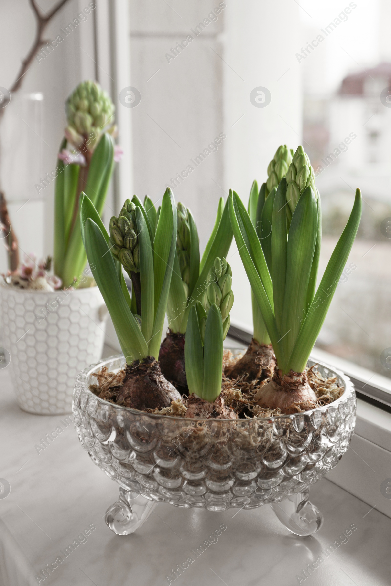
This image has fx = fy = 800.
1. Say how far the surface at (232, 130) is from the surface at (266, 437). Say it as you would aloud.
Forty-seven centimetres
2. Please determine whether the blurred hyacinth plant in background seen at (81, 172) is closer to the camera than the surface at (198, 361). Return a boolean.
False
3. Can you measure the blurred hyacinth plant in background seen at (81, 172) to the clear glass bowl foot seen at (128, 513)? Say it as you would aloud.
Thirty-three centimetres
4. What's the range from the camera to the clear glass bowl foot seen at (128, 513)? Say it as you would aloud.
Fifty-two centimetres
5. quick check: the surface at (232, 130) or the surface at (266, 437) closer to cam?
The surface at (266, 437)
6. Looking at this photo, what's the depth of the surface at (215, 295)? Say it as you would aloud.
Forty-five centimetres
